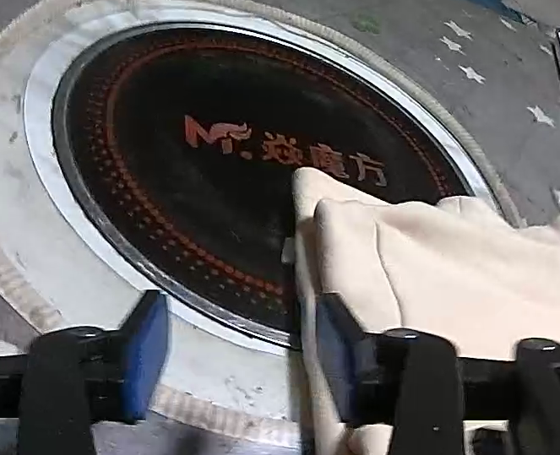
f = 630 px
Question: Depth-wise, the point at (552, 105) or the cream soft fabric garment at (482, 278): which comes first?
Answer: cream soft fabric garment at (482, 278)

Question: What distance is there between the cream soft fabric garment at (482, 278) and the point at (208, 73) (centimetres)?
Answer: 17.9

Question: Is the point at (36, 307) set back farther from the camera than the point at (479, 262)?
Answer: no

Question: Find the real distance, not the image one, between the point at (479, 262) and the point at (394, 148). I need it in centimetres.
Answer: 10.3

